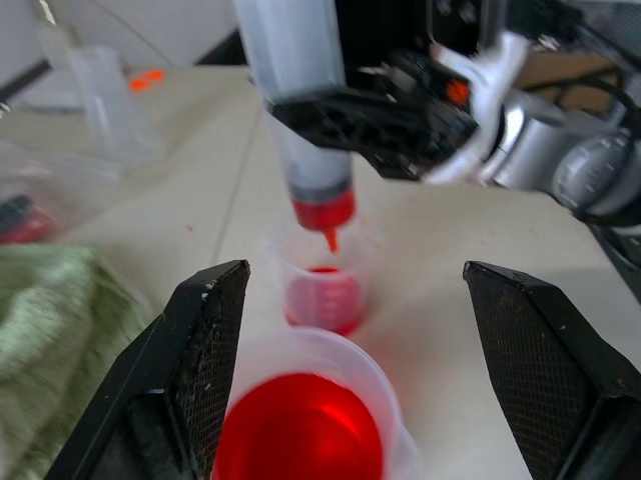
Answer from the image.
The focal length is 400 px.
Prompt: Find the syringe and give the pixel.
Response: (294,55)

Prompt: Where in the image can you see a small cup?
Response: (323,295)

